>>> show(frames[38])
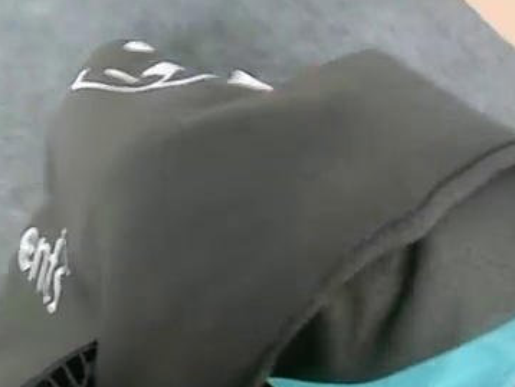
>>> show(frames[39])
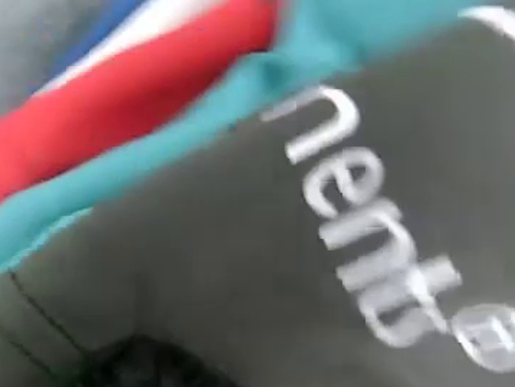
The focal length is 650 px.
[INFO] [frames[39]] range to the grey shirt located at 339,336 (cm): 12.9
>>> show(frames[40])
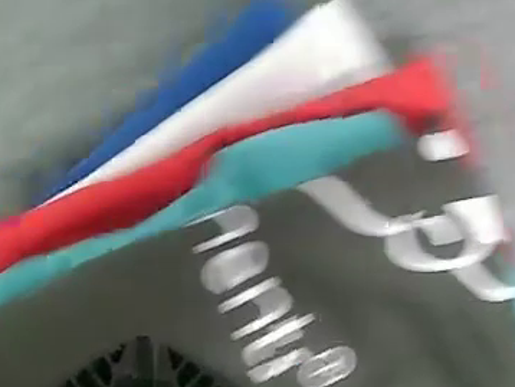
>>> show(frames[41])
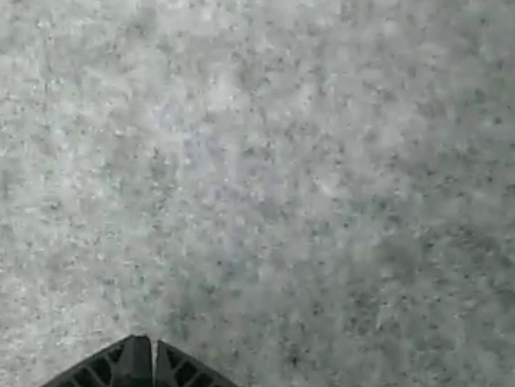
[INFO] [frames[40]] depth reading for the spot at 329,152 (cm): 20.0
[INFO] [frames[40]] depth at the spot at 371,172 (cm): 19.4
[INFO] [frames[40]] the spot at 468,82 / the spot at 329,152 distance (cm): 11.5
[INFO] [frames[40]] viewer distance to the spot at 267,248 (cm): 18.1
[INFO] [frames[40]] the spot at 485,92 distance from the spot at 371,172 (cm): 12.0
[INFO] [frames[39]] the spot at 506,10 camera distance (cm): 13.4
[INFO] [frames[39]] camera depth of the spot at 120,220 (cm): 12.2
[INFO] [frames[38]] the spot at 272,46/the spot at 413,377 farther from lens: spot at 272,46
